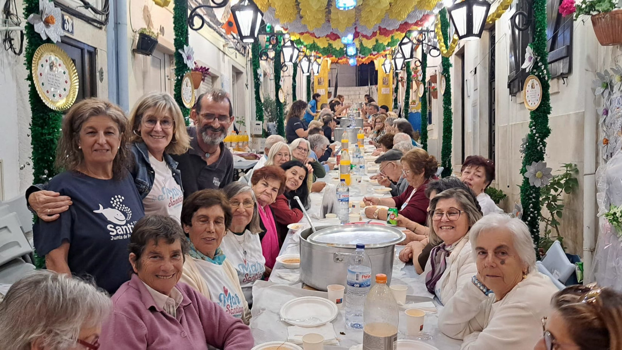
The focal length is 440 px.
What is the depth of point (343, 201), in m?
3.484
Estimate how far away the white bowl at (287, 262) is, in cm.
249.2
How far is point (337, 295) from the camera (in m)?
1.862
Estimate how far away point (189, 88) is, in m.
4.207
